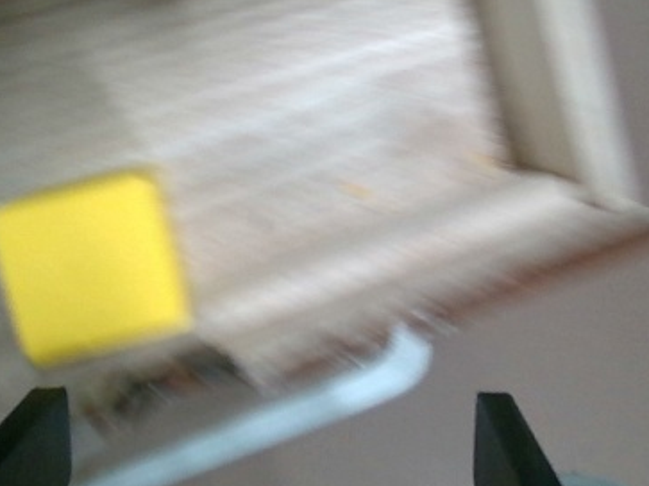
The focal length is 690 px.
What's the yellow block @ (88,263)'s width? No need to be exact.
5 cm.
